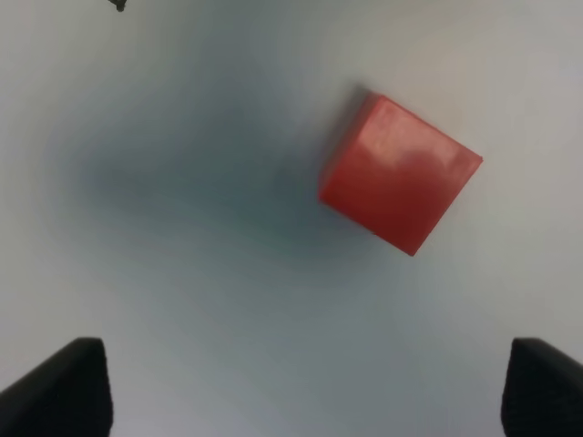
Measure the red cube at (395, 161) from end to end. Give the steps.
Physical span: about 4.0 cm
Endpoints: (357, 223), (422, 120)
Apparent span = sqrt((422 - 357)^2 + (223 - 120)^2) = 122 px
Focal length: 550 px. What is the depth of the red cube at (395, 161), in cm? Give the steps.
Depth = focal length * physical span / apparent span = 550 * 4.0 / 122 = 18.0 cm
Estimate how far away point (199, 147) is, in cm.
21.3
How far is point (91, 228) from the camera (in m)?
0.22
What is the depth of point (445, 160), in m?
0.18
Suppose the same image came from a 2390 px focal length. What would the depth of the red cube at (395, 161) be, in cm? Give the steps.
Depth = focal length * physical span / apparent span = 2390 * 4.0 / 122 = 78.4 cm
